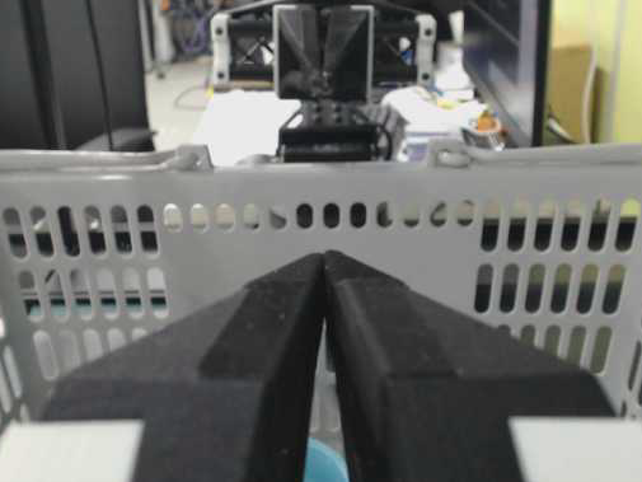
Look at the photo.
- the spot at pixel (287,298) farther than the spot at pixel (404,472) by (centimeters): 4.4
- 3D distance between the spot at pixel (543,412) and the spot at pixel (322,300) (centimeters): 6.7
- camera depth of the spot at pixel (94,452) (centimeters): 7.7
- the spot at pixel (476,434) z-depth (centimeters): 7.8
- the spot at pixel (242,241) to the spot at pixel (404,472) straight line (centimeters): 34.1
